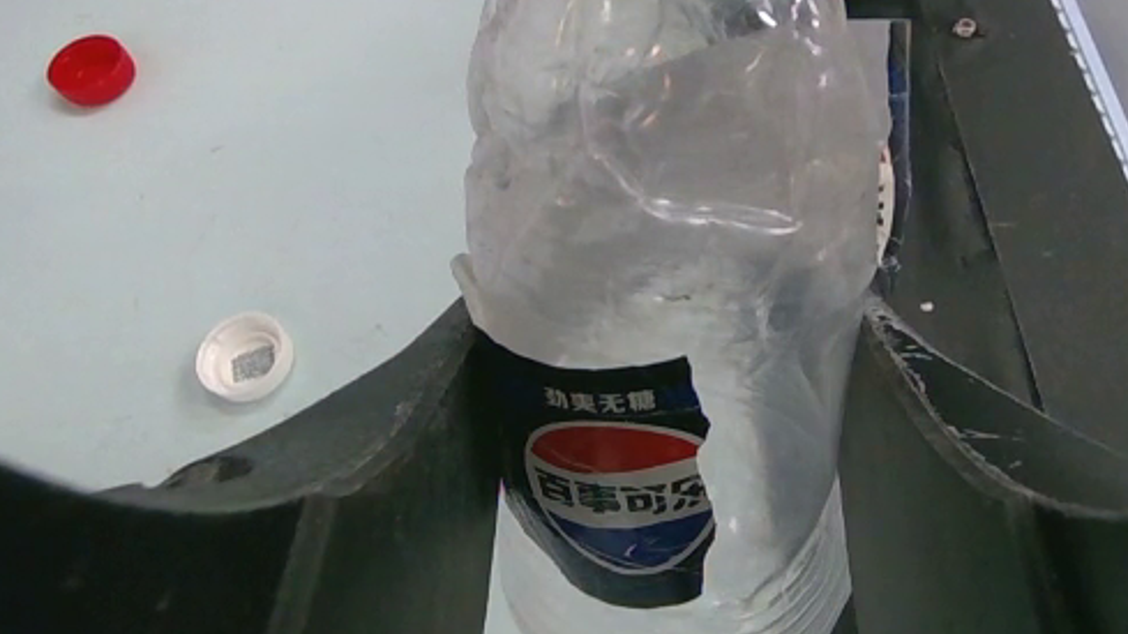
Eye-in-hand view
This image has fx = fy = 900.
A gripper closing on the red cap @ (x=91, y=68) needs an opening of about 3 cm.
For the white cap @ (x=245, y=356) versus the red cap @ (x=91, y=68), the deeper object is the red cap.
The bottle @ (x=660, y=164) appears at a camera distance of 9 cm.
